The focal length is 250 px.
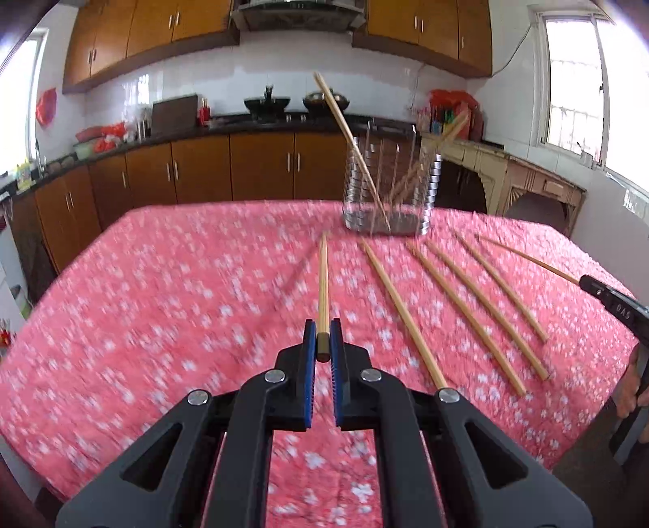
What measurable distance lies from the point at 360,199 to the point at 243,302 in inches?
8.70

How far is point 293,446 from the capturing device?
0.387 ft

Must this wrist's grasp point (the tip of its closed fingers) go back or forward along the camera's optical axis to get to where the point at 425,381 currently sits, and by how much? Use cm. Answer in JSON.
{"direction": "forward", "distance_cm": 3.1}

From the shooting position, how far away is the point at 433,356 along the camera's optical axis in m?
0.182

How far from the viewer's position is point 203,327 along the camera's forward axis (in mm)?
193

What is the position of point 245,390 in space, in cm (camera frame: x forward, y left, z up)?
(6.8, 2.4, -3.9)

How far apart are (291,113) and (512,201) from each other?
1.467 meters

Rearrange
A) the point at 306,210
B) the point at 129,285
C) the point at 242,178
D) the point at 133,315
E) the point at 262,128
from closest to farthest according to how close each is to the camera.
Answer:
the point at 133,315 < the point at 129,285 < the point at 306,210 < the point at 262,128 < the point at 242,178

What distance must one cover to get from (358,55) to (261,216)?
190.8cm

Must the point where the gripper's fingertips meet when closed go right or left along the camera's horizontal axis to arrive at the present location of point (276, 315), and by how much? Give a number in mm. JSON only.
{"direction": "left", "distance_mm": 42}

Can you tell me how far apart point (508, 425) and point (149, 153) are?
5.798 ft

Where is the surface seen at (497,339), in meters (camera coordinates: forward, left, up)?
(0.194, -0.169, -0.074)

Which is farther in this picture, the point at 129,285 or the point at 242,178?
the point at 242,178

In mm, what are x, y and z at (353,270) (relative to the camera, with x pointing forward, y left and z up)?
(281, -33, -7)

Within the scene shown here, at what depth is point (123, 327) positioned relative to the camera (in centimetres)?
17.2

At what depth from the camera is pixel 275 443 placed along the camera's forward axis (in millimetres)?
119

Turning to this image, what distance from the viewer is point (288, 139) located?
4.166ft

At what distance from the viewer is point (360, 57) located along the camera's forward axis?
1.454 m

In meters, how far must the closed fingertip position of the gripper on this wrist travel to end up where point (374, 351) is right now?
0.076

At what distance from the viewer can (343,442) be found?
12.2 cm

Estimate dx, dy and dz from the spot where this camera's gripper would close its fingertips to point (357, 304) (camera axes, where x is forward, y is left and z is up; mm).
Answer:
(103, -32, -3)

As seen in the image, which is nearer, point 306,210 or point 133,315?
point 133,315

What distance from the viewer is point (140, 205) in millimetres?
1305

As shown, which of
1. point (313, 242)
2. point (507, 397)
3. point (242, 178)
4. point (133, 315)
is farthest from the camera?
point (242, 178)

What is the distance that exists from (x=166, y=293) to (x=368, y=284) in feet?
0.707

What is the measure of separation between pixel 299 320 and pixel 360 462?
0.128 metres

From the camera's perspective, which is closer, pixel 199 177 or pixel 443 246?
pixel 443 246
